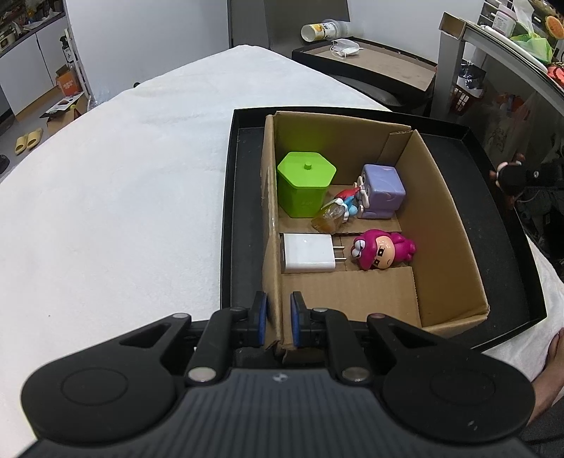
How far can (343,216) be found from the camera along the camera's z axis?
0.25 metres

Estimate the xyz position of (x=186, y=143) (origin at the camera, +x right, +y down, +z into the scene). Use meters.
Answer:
(-0.140, -0.140, 0.366)

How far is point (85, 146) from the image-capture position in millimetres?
372

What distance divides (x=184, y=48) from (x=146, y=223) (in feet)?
4.96

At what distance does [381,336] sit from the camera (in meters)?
0.08

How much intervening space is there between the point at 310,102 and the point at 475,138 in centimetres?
31.7

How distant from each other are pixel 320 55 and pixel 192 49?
42.95 inches

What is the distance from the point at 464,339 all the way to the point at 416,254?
12.2 centimetres

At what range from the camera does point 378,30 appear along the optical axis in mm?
718

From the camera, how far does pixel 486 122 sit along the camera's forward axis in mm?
529

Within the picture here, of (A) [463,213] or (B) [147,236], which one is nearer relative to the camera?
(B) [147,236]

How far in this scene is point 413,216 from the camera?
25.1cm

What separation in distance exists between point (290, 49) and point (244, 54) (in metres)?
0.24

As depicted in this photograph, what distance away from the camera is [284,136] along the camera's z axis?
0.25 m

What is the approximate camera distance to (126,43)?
962 millimetres

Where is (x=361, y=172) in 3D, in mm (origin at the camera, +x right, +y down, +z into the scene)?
(98, -74, 295)

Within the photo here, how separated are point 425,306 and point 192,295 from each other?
231mm

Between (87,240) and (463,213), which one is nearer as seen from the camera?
(87,240)

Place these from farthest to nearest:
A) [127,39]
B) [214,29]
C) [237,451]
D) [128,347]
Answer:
[214,29]
[127,39]
[128,347]
[237,451]

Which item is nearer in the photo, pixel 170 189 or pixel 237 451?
pixel 237 451

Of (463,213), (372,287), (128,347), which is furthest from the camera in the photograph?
(463,213)

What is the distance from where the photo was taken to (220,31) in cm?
126.3

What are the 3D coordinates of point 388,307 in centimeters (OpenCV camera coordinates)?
(10.7, 7.0, 23.3)
